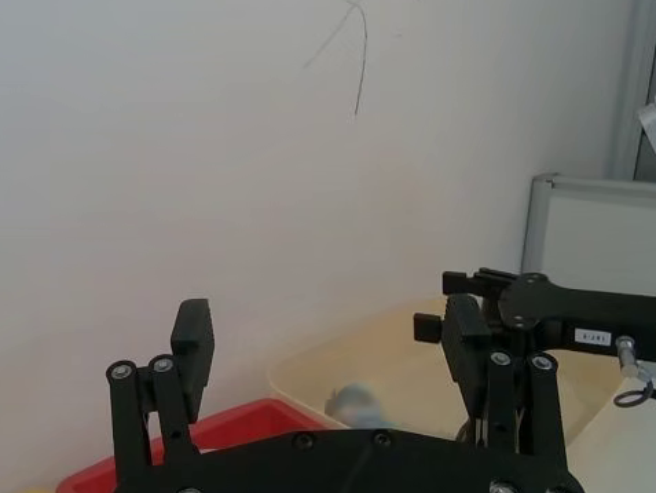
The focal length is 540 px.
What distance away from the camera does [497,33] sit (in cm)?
66.7

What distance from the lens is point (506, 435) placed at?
0.127 meters

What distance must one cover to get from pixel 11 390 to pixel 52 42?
0.225 m

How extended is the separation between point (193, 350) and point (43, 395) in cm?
27.1

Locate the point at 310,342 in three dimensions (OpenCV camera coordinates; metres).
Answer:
(-0.018, 0.096, 0.541)

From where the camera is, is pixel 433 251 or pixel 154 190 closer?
pixel 154 190

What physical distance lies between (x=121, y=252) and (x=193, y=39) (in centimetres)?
16.0

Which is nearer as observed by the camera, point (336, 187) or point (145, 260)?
point (145, 260)

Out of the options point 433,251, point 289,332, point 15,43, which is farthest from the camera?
point 433,251

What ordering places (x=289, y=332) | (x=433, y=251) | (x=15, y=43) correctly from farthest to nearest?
(x=433, y=251) → (x=289, y=332) → (x=15, y=43)

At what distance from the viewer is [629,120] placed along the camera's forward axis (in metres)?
1.021

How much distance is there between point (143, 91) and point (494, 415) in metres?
0.326

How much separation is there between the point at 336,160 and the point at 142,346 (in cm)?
24.1

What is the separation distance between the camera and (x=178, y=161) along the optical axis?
399 mm

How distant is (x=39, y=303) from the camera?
0.352 metres

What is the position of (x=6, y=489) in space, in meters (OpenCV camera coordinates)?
(-0.221, 0.167, 0.355)

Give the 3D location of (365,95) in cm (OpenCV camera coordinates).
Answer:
(3.5, -14.4, 52.5)

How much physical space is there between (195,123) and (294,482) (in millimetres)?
341

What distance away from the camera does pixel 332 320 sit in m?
0.556

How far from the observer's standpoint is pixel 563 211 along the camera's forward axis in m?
0.771

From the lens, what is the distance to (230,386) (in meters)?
0.477

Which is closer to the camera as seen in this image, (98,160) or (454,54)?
(98,160)

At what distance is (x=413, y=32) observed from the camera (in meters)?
0.555
